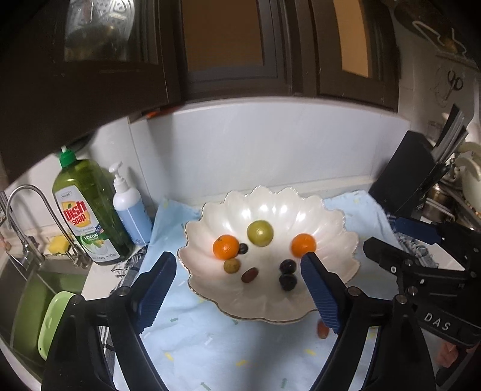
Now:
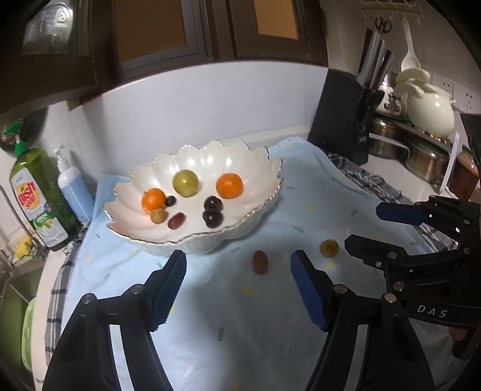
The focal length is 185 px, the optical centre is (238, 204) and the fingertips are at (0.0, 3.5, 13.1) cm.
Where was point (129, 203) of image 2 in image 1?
[200, 245]
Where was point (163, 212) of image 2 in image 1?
[236, 263]
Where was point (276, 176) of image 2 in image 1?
[352, 253]
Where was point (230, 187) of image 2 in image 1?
[305, 249]
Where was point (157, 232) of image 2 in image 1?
[229, 284]
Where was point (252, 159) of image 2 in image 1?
[327, 221]
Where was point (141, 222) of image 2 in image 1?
[212, 269]
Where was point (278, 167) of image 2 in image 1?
[354, 243]
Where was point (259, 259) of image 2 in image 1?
[321, 325]
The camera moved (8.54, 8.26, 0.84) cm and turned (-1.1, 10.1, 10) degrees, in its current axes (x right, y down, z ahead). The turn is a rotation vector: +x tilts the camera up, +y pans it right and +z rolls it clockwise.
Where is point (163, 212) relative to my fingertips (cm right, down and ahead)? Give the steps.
Same point in image 1: (236, 263)
Lens distortion: too large to triangulate
Depth: about 27.9 cm
Right of the camera: about -12.0 cm
Down from the camera: about 1.4 cm
From the fingertips = (right, down, depth) - fingertips = (-12.0, 1.4, 27.9) - (0.0, 3.5, 13.1) = (-12.0, -2.1, 14.8) cm
If I closed now, would that point be between the fingertips? no
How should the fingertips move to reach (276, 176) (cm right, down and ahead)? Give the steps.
Same point in image 1: (352, 253)
Lens distortion: too large to triangulate
Depth: about 25.7 cm
Right of the camera: about 5.5 cm
Down from the camera: about -4.0 cm
From the fingertips = (right, down, depth) - fingertips = (5.5, -4.0, 25.7) - (0.0, 3.5, 13.1) = (5.5, -7.5, 12.6) cm
If I closed now, would that point be between the fingertips? no
